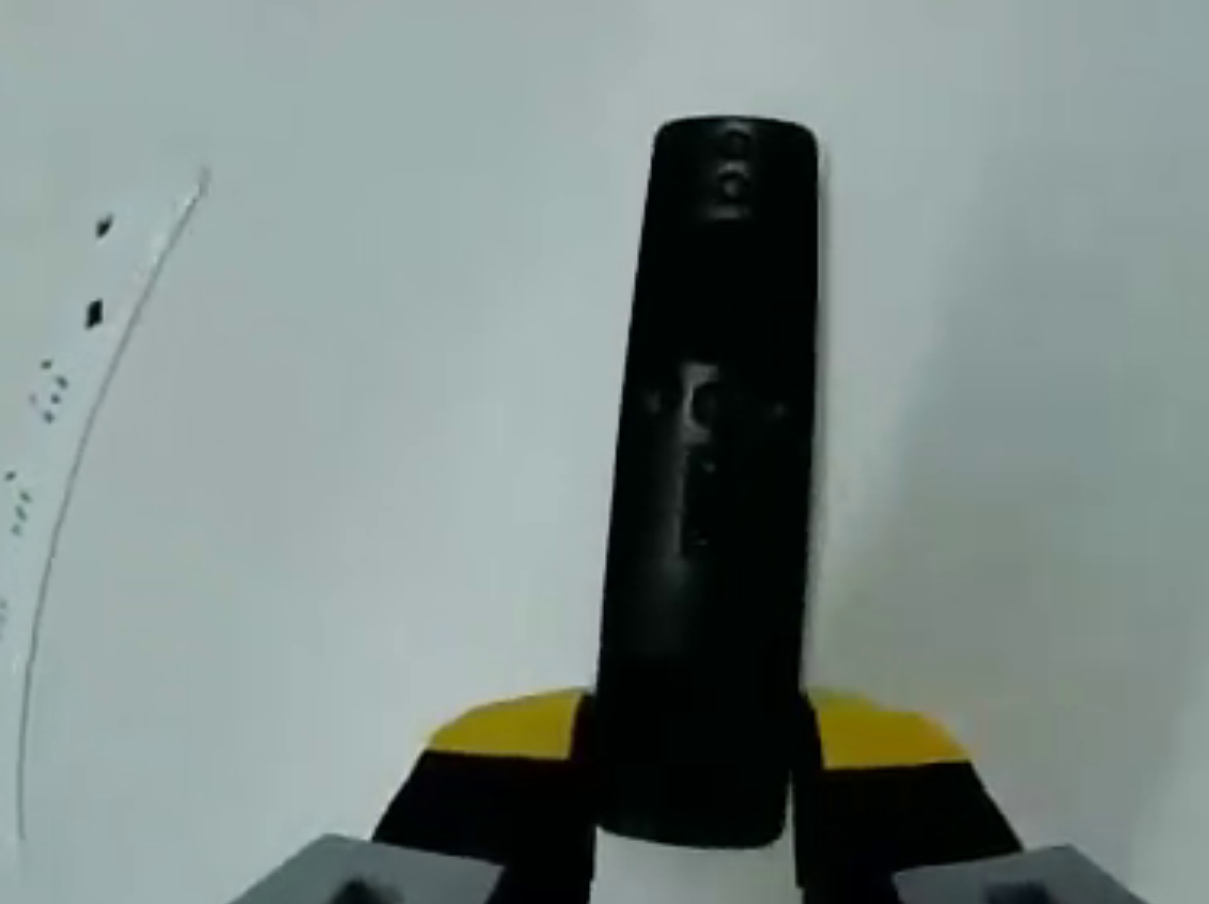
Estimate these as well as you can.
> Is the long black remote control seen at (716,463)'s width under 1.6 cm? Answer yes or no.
no
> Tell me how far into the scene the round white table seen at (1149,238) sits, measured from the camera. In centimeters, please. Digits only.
15.8
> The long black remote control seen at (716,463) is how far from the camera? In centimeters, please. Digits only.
12.0
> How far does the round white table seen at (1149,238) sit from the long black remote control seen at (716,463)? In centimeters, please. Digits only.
13.8
